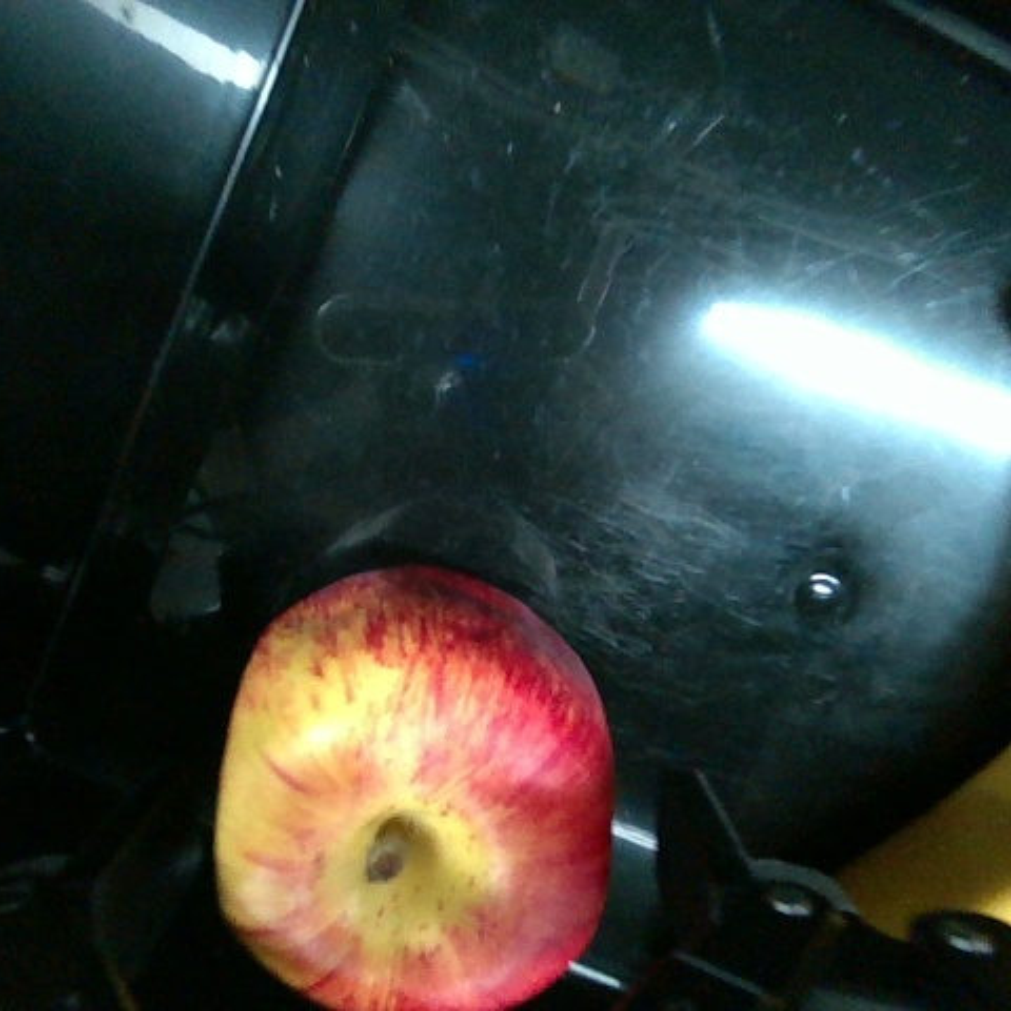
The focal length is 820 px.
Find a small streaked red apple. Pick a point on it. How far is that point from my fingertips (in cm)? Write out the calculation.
Where the fingertips would meet: at (427, 823), depth ≈ 16.4 cm
Small streaked red apple: at (413, 822), depth ≈ 12.0 cm
Ahead = object depth − fingertip depth = 12.0 − 16.4 = -4.4 cm
Right of the fingertips ≈ 0.1 cm
Down from the fingertips ≈ -1.7 cm
Distance = √(ahead² + right² + down²) = √((-4.4)² + 0.1² + (-1.7)²) = 4.7 cm
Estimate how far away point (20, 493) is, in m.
0.175
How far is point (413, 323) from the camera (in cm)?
16.9
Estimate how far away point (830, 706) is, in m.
0.186
